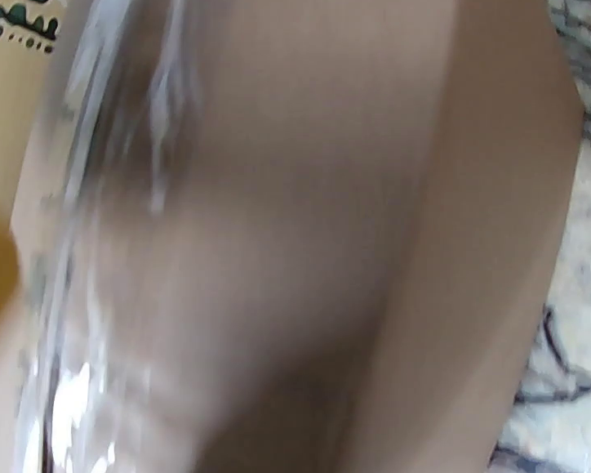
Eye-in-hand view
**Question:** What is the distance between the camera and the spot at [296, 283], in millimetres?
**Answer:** The spot at [296, 283] sits about 89 mm away.

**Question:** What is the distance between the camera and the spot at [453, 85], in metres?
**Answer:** Estimated at 0.084 m.

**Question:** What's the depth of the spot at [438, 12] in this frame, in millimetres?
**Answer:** Roughly 81 mm from the viewpoint.

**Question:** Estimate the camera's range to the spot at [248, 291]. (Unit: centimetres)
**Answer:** Roughly 9.4 cm from the viewpoint.

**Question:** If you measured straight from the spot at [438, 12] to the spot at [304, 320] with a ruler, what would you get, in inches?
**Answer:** roughly 2.1 in

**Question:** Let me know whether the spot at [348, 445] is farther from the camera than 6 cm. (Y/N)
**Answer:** Y

